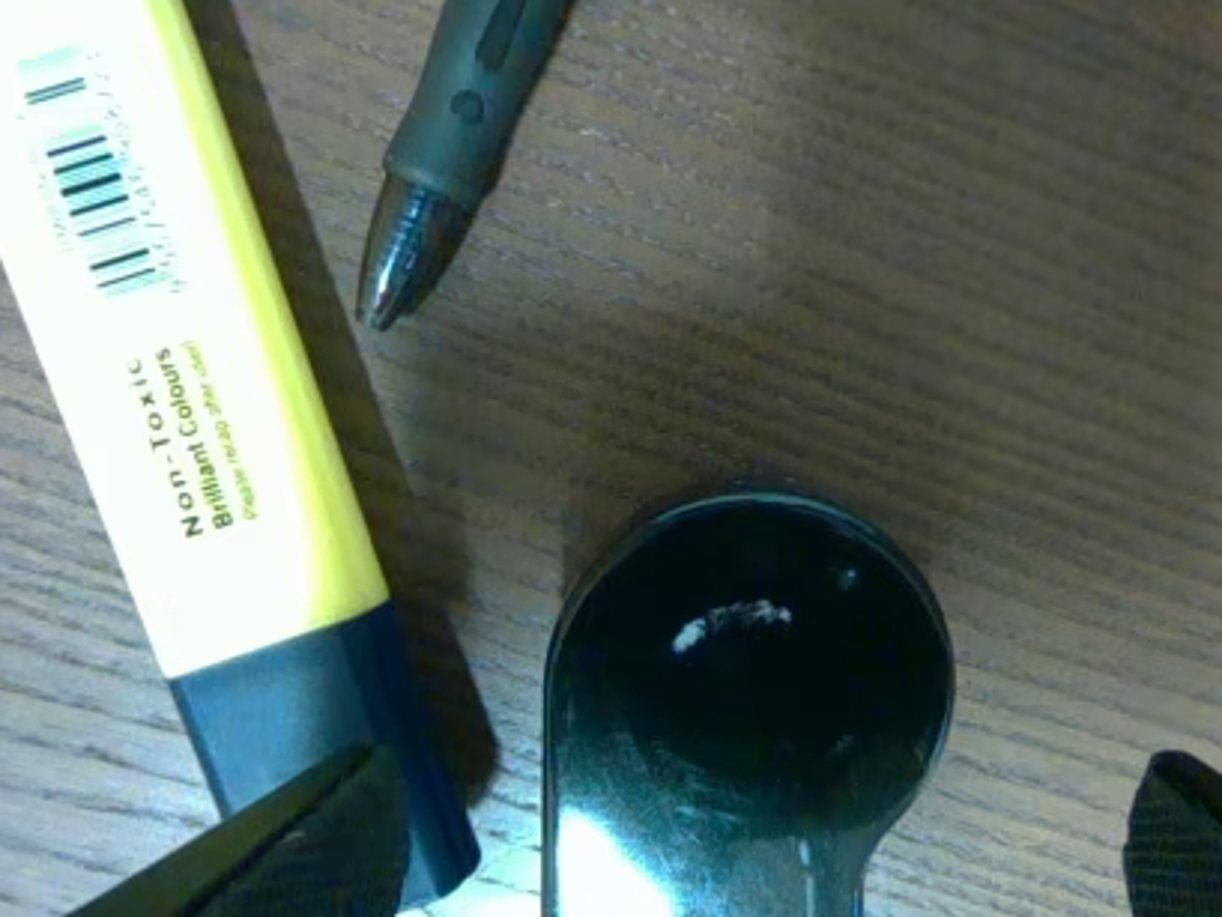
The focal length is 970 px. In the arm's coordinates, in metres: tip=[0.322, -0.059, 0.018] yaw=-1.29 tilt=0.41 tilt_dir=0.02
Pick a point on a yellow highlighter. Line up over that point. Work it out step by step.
Yellow highlighter: at (46, 16)
Where the gripper would land: (740, 766)
Gap right in the picture ≈ -0.071 m
Gap up in the picture ≈ 0.078 m
Picture right, in the arm's axes = (cos(yaw), sin(yaw)) = (cos(-1.29), sin(-1.29)) = (0.277, -0.961)
Picture up, in the arm's axes = (-sin(yaw), cos(yaw)) = (0.961, 0.277)
Move = gap right * picture right + gap up * picture up = -0.071 * (0.277, -0.961) + 0.078 * (0.961, 0.277) = (0.055, 0.090) m
New position = tip + move = (0.322, -0.059) + (0.055, 0.090) = (0.377, 0.031) m
Length of the move = sqrt(0.055^2 + 0.090^2) = 0.105 m
Lined up before moving (within 0.02 m)? 0.105 >= 0.02, so no
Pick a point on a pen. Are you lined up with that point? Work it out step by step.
Pen: at (518, 1)
Where the gripper would land: (740, 766)
Gap right in the picture ≈ -0.025 m
Gap up in the picture ≈ 0.083 m
Picture right, in the arm's axes = (cos(yaw), sin(yaw)) = (cos(-1.29), sin(-1.29)) = (0.277, -0.961)
Picture up, in the arm's axes = (-sin(yaw), cos(yaw)) = (0.961, 0.277)
Move = gap right * picture right + gap up * picture up = -0.025 * (0.277, -0.961) + 0.083 * (0.961, 0.277) = (0.073, 0.047) m
New position = tip + move = (0.322, -0.059) + (0.073, 0.047) = (0.395, -0.012) m
Length of the move = sqrt(0.073^2 + 0.047^2) = 0.087 m
Lined up (within 0.02 m)? 0.087 >= 0.02, so no
